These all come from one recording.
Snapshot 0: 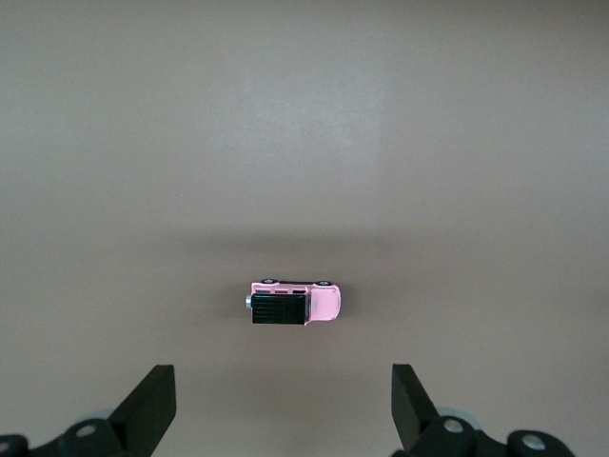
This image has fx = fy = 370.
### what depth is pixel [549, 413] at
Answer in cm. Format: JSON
{"estimate_cm": 57.1}

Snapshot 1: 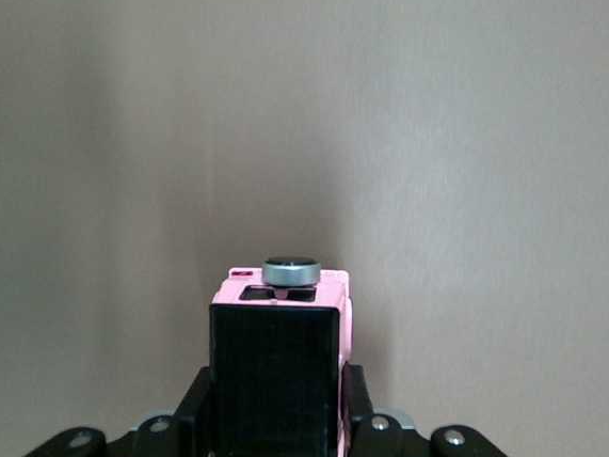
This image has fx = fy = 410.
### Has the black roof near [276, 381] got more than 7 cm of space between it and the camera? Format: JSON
{"estimate": true}

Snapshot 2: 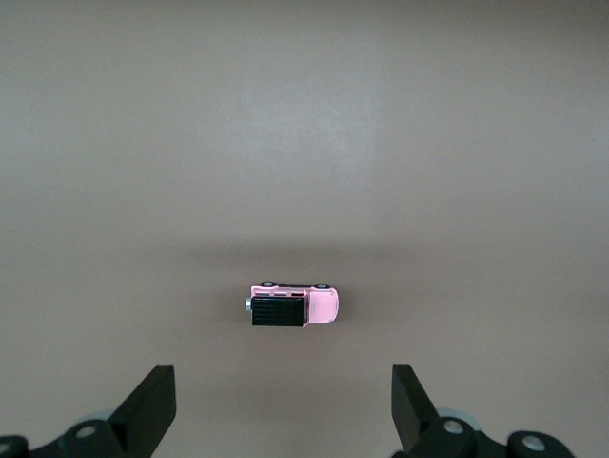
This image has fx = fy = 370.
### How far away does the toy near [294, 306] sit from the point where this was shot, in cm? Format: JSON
{"estimate_cm": 49.9}

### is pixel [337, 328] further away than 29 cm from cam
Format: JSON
{"estimate": true}

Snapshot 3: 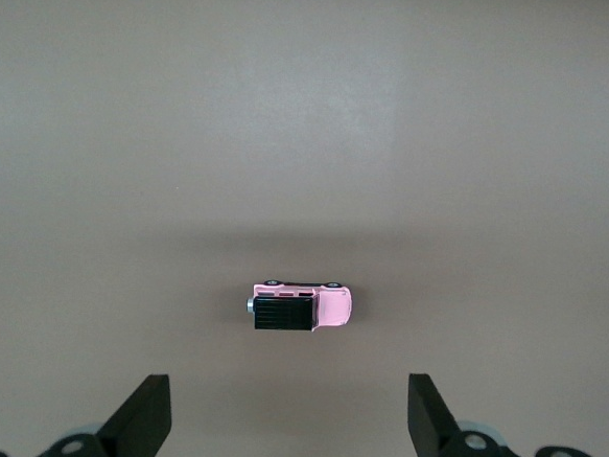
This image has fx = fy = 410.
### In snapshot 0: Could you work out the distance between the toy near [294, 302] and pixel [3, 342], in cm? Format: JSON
{"estimate_cm": 44.7}

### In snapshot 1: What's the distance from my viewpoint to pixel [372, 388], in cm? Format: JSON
{"estimate_cm": 18.2}

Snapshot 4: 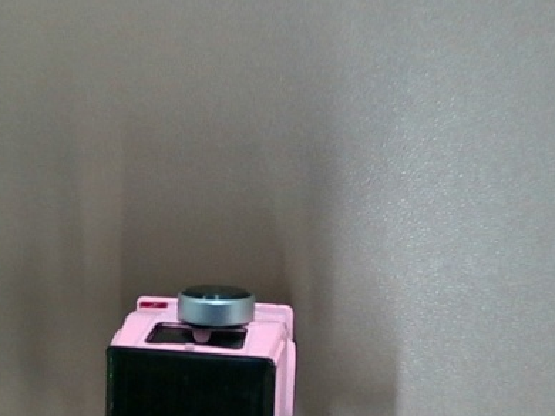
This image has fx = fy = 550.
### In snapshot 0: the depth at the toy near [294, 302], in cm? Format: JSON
{"estimate_cm": 48.6}

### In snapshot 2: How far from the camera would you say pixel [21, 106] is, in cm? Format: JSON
{"estimate_cm": 50.8}

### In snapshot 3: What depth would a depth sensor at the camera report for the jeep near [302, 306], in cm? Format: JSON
{"estimate_cm": 48.5}

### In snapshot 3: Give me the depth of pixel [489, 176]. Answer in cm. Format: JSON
{"estimate_cm": 50.7}

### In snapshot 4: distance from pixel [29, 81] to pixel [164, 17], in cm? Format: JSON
{"estimate_cm": 4.9}

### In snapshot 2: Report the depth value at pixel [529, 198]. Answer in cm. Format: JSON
{"estimate_cm": 53.2}

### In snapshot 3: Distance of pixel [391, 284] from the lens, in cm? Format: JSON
{"estimate_cm": 53.3}

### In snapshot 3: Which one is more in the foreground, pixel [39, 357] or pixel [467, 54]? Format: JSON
{"estimate": "pixel [467, 54]"}

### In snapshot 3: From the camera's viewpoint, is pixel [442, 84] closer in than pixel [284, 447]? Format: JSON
{"estimate": true}

